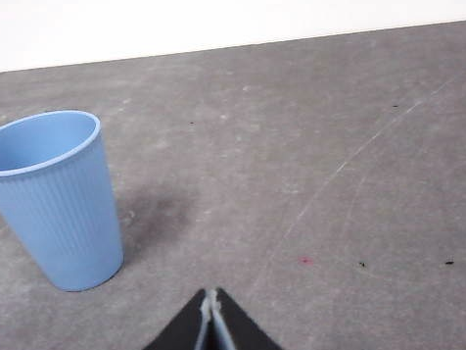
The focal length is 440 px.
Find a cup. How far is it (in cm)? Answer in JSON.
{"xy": [39, 166], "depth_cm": 24.1}
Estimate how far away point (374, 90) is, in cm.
50.1
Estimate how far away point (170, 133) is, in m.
0.50
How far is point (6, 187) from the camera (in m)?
0.24
